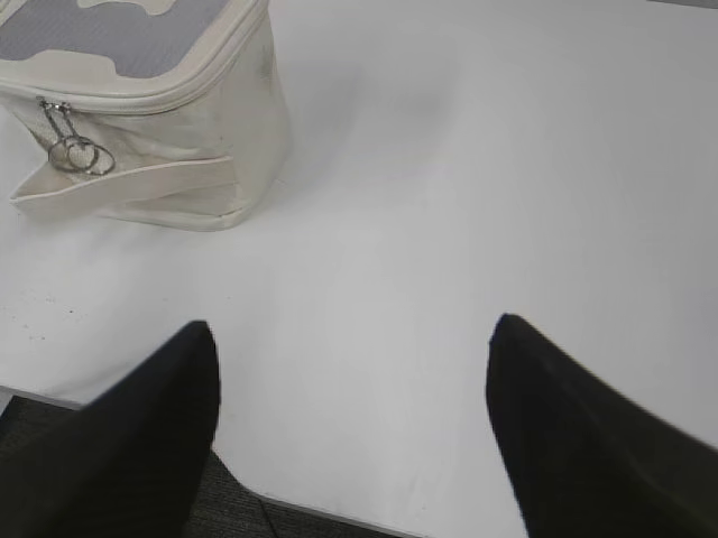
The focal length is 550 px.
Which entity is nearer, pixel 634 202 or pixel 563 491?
pixel 563 491

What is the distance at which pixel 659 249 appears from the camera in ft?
1.29

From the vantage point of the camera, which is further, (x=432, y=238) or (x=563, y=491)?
(x=432, y=238)

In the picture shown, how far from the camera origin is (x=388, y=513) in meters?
0.30

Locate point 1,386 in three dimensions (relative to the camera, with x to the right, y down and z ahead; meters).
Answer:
(-0.229, 0.087, 0.352)

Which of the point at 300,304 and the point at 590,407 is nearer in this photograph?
the point at 590,407

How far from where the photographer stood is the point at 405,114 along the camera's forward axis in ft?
1.58

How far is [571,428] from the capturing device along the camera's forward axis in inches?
3.21

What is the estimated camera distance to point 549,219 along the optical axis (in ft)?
1.35

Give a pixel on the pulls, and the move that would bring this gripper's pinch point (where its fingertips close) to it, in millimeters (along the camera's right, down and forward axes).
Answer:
[77,151], offset (-180, -87, 233)

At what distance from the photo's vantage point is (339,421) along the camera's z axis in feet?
1.09

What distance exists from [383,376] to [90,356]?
0.627ft

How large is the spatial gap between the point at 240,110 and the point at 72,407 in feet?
0.71

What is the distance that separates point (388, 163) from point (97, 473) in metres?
0.40

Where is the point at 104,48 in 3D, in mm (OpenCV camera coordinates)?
(-154, -120, 333)

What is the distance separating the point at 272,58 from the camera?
40.7 cm

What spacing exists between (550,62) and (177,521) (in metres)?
0.52

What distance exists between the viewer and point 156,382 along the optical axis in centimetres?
9.1
